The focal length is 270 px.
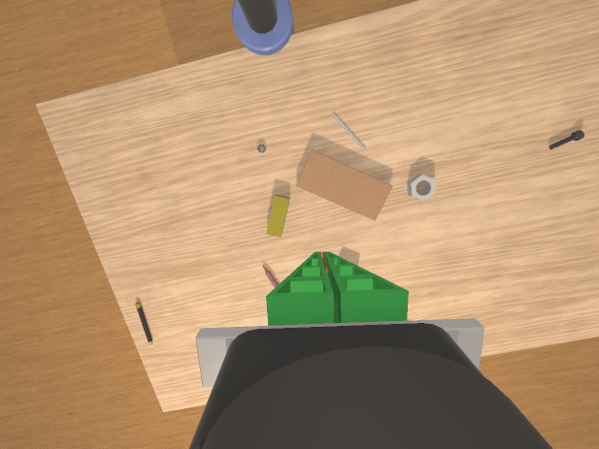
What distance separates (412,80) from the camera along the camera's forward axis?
0.42 meters

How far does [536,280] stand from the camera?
1.615ft

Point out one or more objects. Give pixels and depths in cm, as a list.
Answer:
- box (344, 185): 44.7 cm
- block (278, 215): 46.4 cm
- nut (427, 191): 45.0 cm
- pencil (144, 323): 53.3 cm
- pen (271, 277): 50.1 cm
- bolt (573, 136): 42.5 cm

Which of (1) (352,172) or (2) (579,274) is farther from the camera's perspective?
(2) (579,274)

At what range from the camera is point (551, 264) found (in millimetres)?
484

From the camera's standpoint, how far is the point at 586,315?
50.4 centimetres

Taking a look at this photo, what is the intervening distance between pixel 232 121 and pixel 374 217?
286 mm

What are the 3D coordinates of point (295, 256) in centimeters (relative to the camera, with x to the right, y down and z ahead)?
(-0.8, 5.9, 49.9)

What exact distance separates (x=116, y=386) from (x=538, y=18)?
7.656ft

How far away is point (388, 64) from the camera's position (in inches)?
16.57

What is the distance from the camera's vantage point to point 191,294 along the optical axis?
524 mm

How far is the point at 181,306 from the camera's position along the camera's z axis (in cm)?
53.2

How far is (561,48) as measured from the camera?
16.00 inches

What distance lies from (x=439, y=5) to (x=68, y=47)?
1598mm

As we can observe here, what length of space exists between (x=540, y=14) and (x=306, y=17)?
1.04 m

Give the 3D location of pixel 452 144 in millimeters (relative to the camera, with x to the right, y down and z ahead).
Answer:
(253, -132, 444)

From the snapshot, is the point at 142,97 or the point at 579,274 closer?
the point at 142,97
